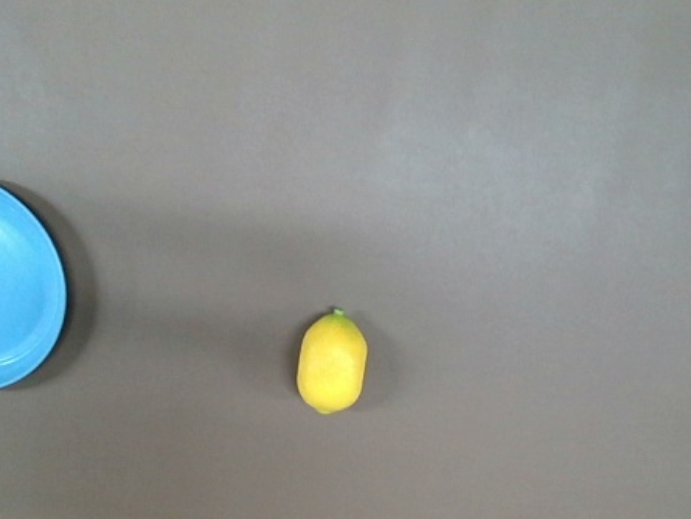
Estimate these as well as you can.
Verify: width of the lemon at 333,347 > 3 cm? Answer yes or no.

Yes.

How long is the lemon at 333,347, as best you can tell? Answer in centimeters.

9.1 cm.

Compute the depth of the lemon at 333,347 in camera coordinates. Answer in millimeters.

508 mm.

